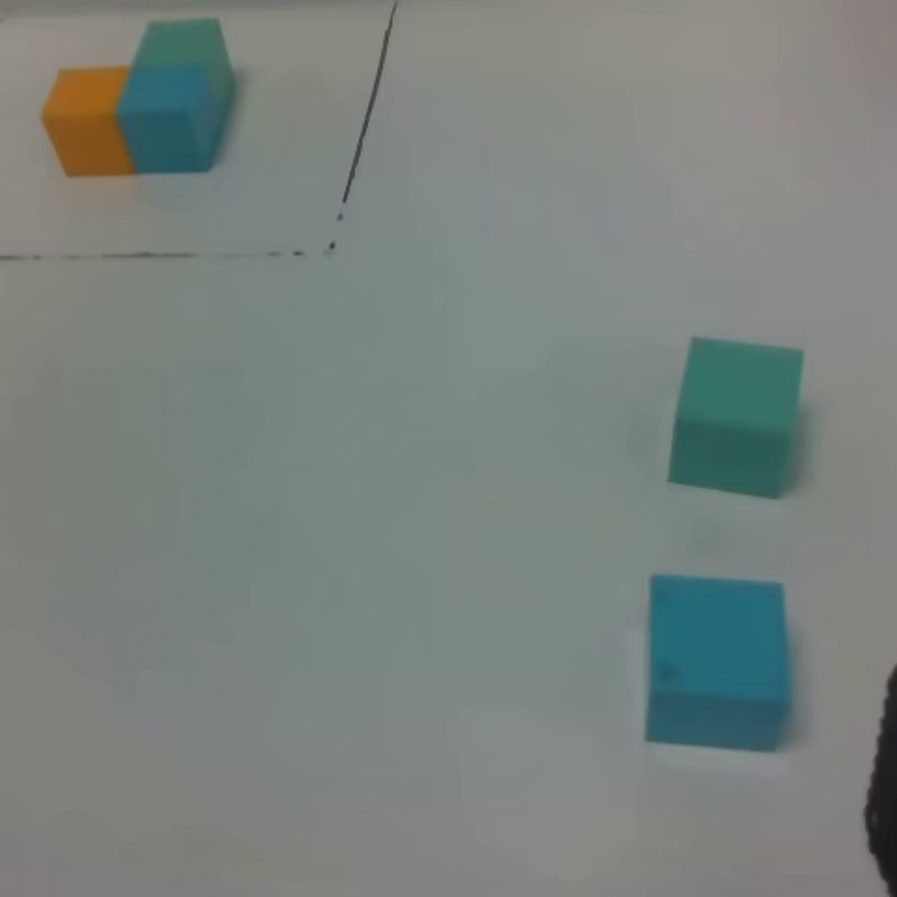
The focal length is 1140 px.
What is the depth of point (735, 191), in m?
0.514
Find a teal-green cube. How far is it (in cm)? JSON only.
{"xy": [735, 413], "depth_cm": 38.3}
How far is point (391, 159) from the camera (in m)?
0.563
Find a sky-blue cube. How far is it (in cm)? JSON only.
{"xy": [718, 660], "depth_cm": 33.6}
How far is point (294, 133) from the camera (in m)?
0.587
